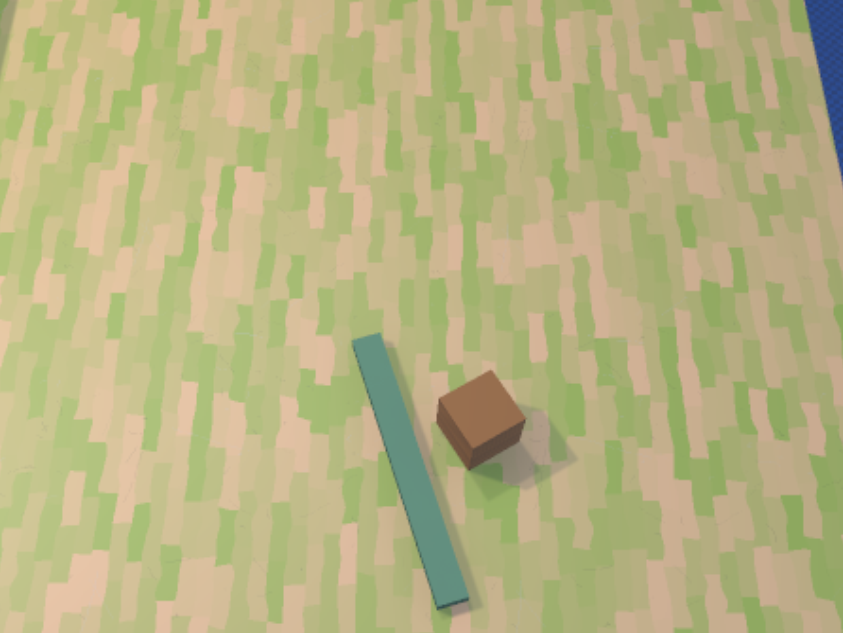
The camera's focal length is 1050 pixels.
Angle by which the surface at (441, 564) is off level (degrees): 0
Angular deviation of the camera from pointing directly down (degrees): 29
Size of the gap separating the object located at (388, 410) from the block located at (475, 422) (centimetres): 2
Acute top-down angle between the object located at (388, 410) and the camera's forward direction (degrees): 21
